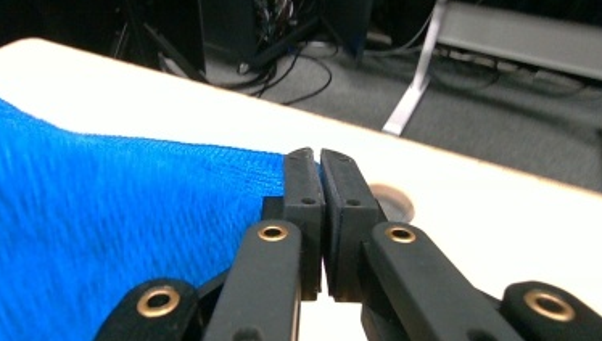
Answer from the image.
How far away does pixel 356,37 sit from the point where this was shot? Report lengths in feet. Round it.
About 5 feet.
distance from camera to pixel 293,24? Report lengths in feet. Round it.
Somewhere near 6 feet.
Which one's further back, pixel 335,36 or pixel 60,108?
Pixel 335,36 is farther.
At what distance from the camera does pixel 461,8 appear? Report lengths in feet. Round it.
Its depth is about 4 feet.
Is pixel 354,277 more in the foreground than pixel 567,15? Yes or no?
Yes
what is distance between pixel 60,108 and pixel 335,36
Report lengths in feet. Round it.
roughly 5 feet
